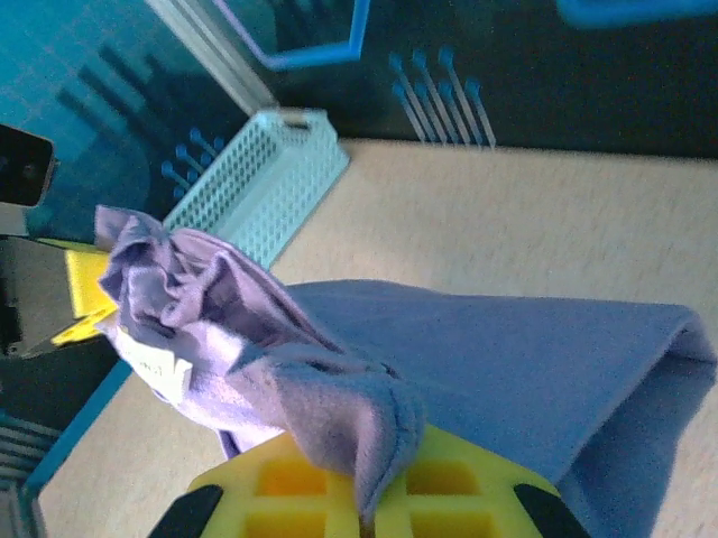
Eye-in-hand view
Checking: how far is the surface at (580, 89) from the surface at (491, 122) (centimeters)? 11.5 cm
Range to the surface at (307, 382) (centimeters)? 7.4 cm
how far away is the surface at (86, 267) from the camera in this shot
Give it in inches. 8.5 in
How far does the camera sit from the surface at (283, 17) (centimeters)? 56.0 cm
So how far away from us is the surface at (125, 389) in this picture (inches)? 26.1 in
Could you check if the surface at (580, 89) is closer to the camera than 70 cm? yes
